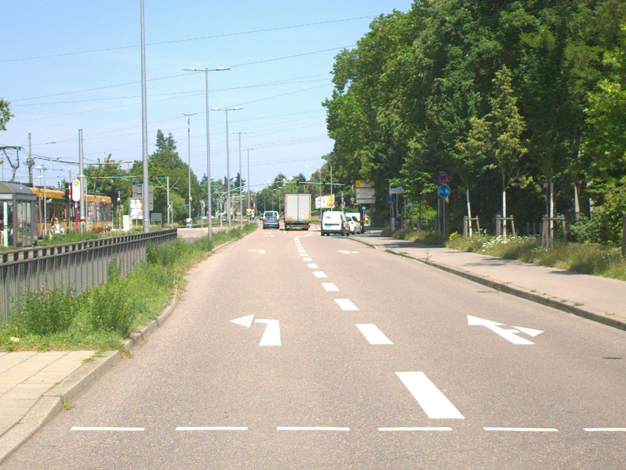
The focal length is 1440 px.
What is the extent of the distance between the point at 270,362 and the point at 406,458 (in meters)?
5.85

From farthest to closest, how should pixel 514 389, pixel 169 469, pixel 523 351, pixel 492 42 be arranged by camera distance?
pixel 492 42, pixel 523 351, pixel 514 389, pixel 169 469

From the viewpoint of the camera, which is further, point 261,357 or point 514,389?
point 261,357

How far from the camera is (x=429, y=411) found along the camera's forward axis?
11.0 meters

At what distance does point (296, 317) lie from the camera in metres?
20.9

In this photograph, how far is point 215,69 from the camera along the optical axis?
7102cm

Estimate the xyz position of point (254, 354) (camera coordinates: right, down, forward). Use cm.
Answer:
(-63, 126, 1528)

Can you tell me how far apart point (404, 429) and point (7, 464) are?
2904mm

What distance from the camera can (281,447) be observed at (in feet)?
30.6

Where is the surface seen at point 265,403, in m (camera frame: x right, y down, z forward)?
(-0.37, 1.33, 11.40)

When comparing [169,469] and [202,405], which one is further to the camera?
[202,405]

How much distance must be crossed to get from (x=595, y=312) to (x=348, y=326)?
13.7ft

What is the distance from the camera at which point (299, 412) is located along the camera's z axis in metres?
10.9

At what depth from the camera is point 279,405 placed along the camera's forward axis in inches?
444

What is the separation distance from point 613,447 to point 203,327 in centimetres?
1001

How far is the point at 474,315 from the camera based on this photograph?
2156cm

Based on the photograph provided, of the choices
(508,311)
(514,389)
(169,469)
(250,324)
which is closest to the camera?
(169,469)

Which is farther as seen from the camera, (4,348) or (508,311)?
(508,311)

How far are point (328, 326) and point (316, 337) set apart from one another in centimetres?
152

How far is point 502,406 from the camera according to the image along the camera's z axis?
11.3 m

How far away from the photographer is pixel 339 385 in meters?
12.7

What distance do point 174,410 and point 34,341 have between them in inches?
180

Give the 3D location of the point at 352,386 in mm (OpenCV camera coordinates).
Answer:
(349, 1312, 12555)
